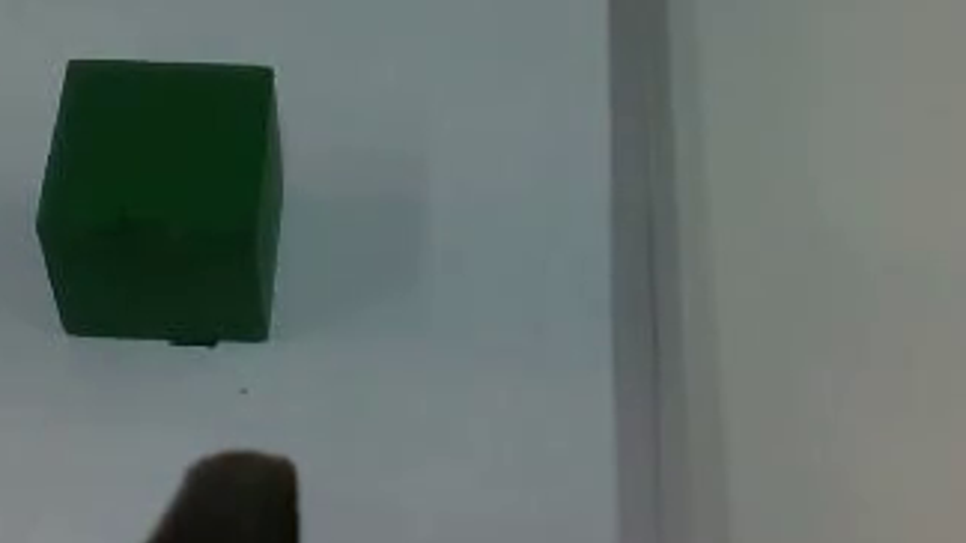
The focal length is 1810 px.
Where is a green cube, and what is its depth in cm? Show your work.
Location: (156, 228)
Edges: (153, 339), (166, 68)
Size in pixels = sqrt((166 - 153)^2 + (339 - 68)^2) = 271 px
Real size: about 6.5 cm
Distance = focal length * real size / size in pixels = 1810 * 6.5 / 271 = 43.4 cm
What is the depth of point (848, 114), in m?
0.482
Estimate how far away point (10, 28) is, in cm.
50.9
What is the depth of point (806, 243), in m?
0.455
